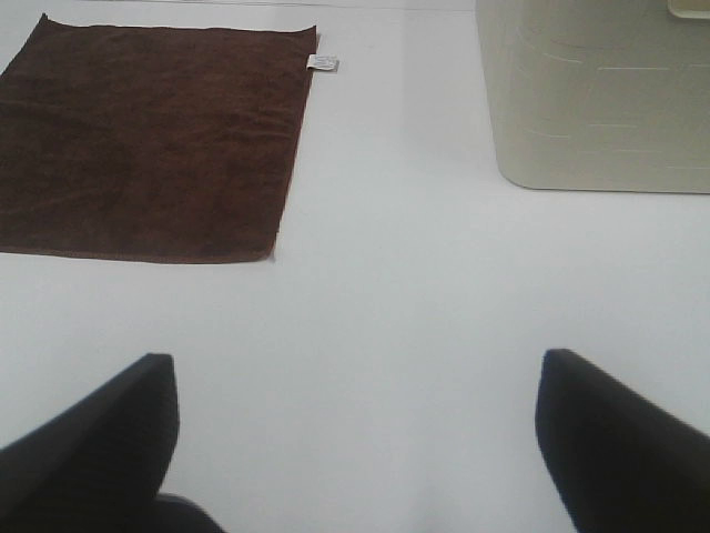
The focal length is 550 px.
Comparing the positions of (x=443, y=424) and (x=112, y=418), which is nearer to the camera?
(x=112, y=418)

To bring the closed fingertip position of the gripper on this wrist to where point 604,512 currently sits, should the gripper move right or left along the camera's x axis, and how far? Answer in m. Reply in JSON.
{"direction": "right", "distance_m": 0.042}

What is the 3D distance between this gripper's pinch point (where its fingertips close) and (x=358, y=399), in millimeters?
254

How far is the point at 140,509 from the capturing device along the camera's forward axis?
102mm

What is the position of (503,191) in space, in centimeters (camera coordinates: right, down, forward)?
(12.8, -4.9, 48.3)

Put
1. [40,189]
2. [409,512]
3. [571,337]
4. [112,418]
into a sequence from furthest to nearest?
1. [40,189]
2. [571,337]
3. [409,512]
4. [112,418]

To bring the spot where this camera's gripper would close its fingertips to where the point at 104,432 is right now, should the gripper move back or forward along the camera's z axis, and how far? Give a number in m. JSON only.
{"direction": "back", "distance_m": 0.032}

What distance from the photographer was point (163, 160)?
0.51 meters

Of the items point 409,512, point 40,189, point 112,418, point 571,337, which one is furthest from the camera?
point 40,189

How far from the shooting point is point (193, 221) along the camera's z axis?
464mm

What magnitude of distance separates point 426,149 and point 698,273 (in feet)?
0.79

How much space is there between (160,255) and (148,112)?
0.18 meters

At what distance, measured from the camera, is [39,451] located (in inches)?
3.14

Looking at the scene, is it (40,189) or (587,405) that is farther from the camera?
(40,189)

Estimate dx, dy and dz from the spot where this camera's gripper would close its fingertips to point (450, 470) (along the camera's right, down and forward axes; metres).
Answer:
(0.057, 0.102, 0.215)

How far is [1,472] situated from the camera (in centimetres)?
7.6

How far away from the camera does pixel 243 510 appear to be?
0.32m

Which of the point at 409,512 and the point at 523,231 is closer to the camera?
the point at 409,512

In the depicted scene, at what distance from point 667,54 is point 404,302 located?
23.8 centimetres

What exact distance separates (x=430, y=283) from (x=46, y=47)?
1.668ft

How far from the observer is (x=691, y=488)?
71 millimetres

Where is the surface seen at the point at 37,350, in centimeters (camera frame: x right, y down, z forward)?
(-22.3, 7.2, 39.3)

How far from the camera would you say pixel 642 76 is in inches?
14.78

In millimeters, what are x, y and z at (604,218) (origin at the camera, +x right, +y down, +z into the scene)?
(205, -24, 461)

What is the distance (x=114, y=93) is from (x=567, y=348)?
0.48 metres

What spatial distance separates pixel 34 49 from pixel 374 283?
480 mm

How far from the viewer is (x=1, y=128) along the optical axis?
53.3 centimetres
